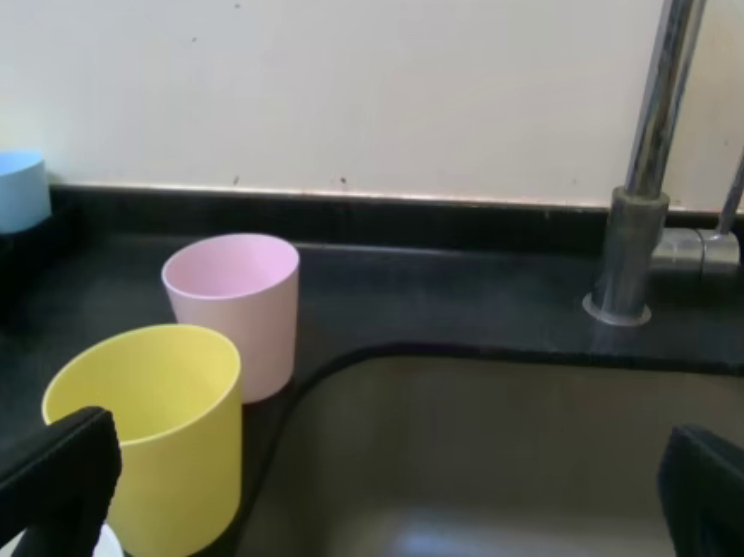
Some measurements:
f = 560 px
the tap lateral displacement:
16.3 centimetres to the right
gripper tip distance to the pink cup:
21.3 centimetres
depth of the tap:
36.0 centimetres
